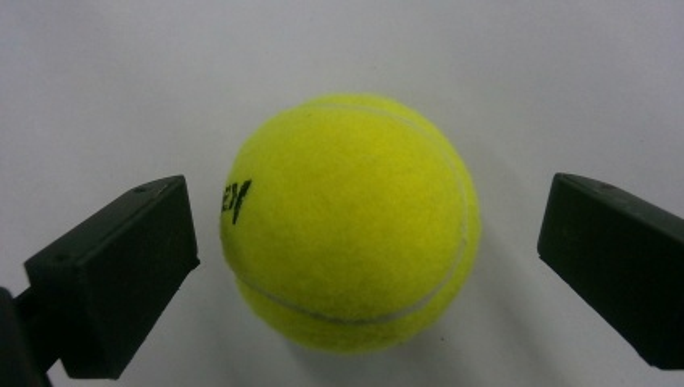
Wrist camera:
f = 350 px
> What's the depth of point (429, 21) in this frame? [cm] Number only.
13.8
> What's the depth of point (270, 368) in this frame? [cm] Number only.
12.5
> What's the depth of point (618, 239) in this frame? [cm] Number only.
6.9
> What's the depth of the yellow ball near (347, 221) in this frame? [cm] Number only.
6.6
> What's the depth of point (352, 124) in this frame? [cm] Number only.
7.3
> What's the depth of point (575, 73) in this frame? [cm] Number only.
13.2
